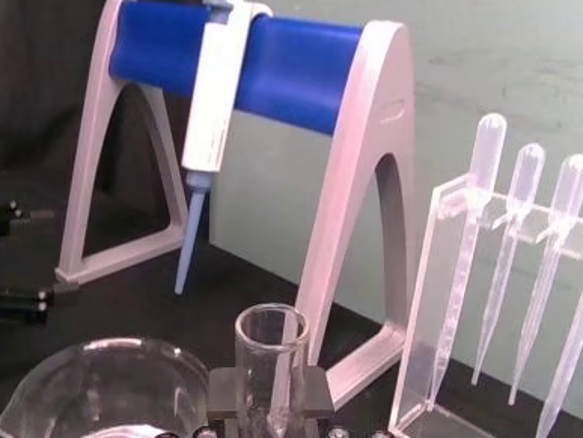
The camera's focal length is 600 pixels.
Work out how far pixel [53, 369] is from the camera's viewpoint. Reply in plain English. Seen from the camera, pixel [53, 369] lies at a depth of 0.282 meters.
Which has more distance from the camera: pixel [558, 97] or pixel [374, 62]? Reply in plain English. Comparing pixel [374, 62] with pixel [558, 97], the object at greater depth is pixel [558, 97].
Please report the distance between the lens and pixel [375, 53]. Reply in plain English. Looking through the camera, pixel [375, 53] is about 0.353 meters away.
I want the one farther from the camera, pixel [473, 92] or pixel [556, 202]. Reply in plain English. When pixel [473, 92] and pixel [556, 202] are compared by camera distance, the farther is pixel [473, 92].
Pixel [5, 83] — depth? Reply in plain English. The estimated depth of pixel [5, 83] from the camera is 0.786 meters.
